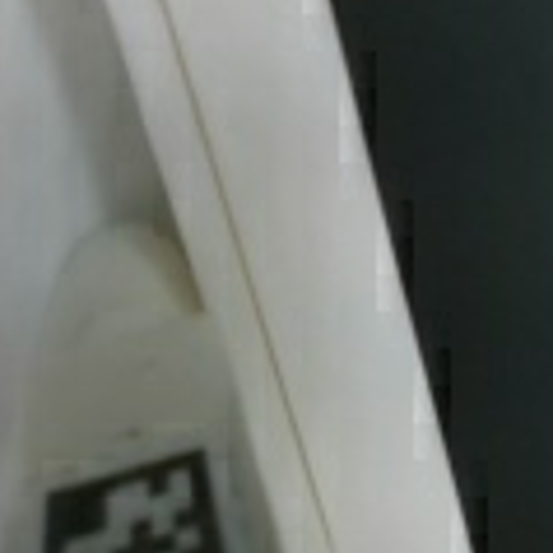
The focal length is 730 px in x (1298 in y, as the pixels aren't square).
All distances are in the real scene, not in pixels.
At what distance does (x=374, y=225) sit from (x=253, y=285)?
0.019 metres

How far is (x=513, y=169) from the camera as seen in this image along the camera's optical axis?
14.9 cm

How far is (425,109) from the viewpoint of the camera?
0.473 ft

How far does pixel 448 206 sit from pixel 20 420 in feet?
0.290

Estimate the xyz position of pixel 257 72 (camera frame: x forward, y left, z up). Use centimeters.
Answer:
(10.8, 0.3, 1.7)

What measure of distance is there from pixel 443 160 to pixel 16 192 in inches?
3.22

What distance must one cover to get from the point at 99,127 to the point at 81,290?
1.8 centimetres

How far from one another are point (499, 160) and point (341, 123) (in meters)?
0.050

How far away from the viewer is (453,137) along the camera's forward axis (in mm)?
146

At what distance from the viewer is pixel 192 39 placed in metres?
0.106

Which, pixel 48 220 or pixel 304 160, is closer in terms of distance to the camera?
pixel 304 160

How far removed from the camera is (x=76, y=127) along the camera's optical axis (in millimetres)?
134

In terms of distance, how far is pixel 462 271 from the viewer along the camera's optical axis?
0.498 feet

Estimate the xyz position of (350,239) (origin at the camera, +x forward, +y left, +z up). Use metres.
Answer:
(0.115, -0.011, 0.003)

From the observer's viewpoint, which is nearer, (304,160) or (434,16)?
(304,160)

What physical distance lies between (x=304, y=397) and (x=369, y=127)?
1.50 inches

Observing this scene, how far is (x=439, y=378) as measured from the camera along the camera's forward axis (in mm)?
156

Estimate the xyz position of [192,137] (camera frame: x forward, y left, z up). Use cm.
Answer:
(10.9, 1.2, 1.2)

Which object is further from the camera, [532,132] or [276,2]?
[532,132]

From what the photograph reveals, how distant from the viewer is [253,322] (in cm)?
11.6

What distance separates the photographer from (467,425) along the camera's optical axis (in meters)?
0.159
